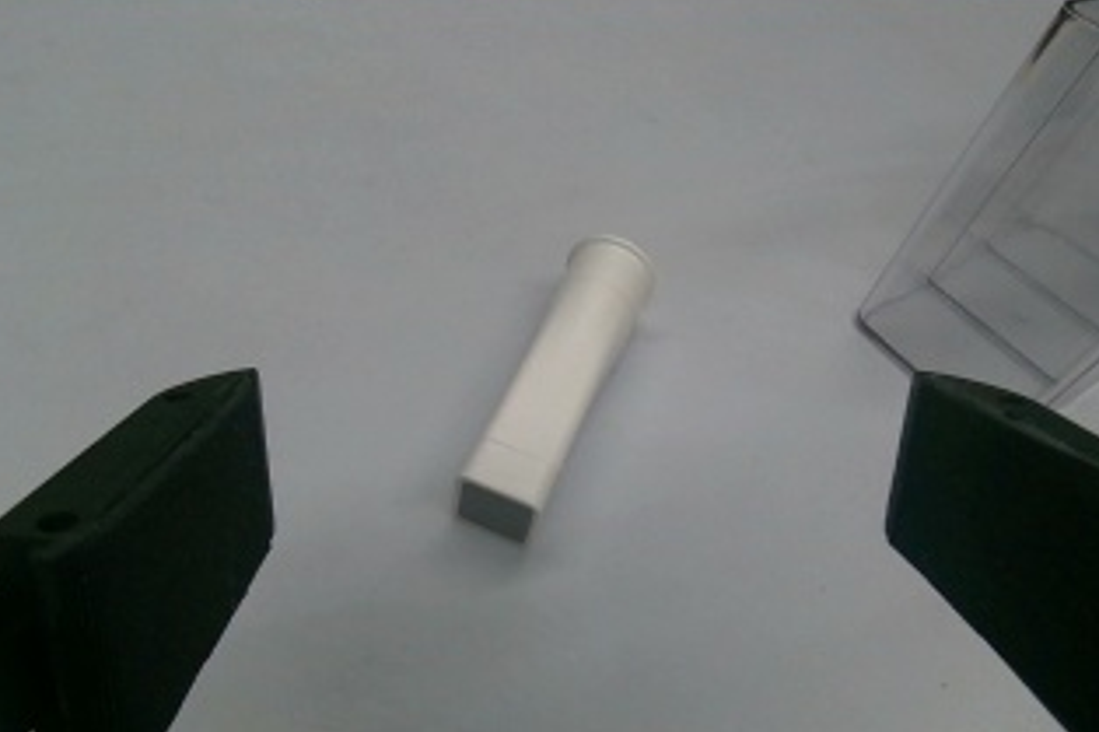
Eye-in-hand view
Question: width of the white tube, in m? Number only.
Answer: 0.020

